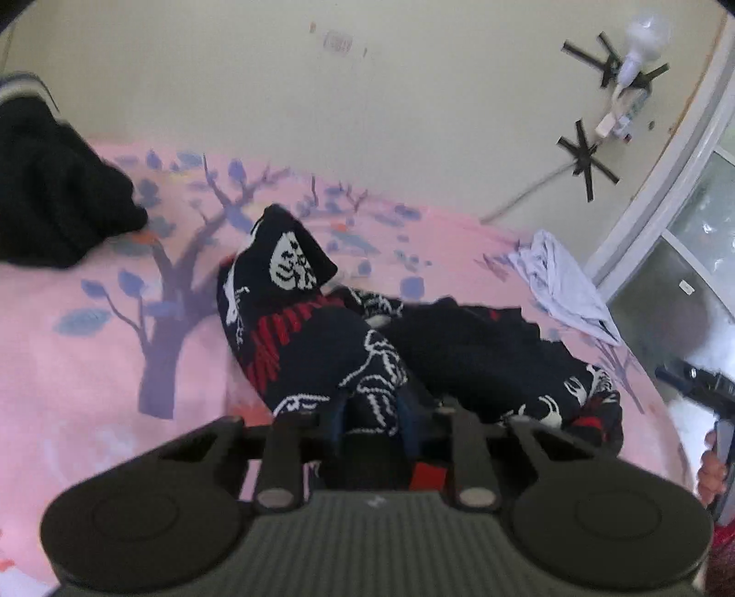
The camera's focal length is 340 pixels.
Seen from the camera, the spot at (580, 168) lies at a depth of 19.4 in.
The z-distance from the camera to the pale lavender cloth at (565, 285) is 20.5 in.
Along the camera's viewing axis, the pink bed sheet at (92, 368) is 6.2 in out.
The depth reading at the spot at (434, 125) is 16.1 in.
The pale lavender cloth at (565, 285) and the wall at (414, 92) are 15.6 in apart.
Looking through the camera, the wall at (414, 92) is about 14.6 in away.
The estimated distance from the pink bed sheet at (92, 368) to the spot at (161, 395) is 2.1 in.
